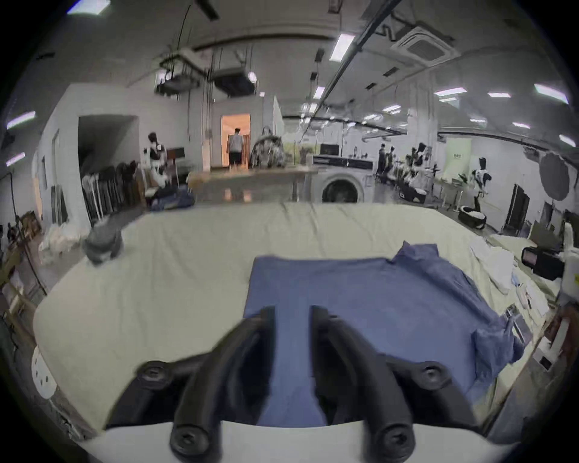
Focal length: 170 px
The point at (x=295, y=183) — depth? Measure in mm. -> 1489 mm.
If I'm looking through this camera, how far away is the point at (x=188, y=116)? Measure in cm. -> 440.7 cm.
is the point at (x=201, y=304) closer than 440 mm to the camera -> Yes.
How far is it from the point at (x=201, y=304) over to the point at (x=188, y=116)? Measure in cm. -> 672.6 cm.
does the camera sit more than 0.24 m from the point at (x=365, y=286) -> Yes.
